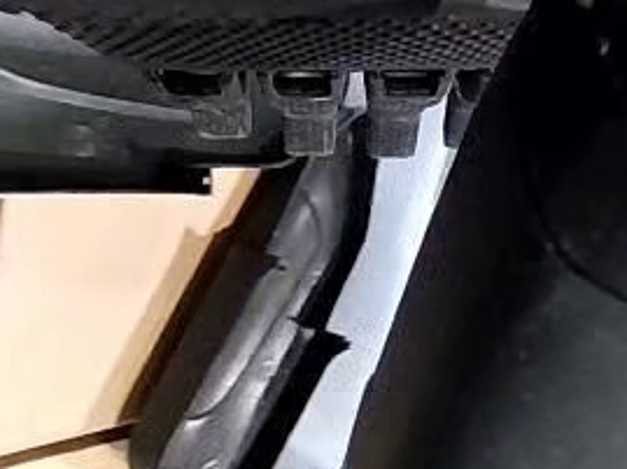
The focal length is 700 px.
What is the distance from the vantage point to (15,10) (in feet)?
0.241

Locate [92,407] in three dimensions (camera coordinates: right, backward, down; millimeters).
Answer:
(-131, -439, 102)

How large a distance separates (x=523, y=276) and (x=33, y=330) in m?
0.372

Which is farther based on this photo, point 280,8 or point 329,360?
point 329,360

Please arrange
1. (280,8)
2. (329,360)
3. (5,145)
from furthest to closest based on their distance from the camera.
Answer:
1. (329,360)
2. (5,145)
3. (280,8)

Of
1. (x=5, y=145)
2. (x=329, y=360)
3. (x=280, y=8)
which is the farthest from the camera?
(x=329, y=360)

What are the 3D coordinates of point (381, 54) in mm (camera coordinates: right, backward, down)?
(10, -97, -25)

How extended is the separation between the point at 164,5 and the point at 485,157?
0.114 feet

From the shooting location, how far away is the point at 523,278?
6.6 cm

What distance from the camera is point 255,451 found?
48.8 cm

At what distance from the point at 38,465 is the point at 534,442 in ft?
1.336

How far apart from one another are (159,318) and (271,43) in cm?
37.8

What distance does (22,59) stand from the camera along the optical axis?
333 millimetres

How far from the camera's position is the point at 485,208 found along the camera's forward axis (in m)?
0.068

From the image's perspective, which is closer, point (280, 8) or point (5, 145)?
point (280, 8)

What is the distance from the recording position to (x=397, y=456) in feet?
0.269

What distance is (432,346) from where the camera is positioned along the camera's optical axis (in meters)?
0.076

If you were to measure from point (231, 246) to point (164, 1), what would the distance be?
1.310ft

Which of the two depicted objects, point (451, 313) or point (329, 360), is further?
point (329, 360)

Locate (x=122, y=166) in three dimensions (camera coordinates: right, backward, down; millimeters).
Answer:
(-99, -376, -35)

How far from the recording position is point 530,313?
6.7cm

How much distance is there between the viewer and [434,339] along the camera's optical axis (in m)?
0.076
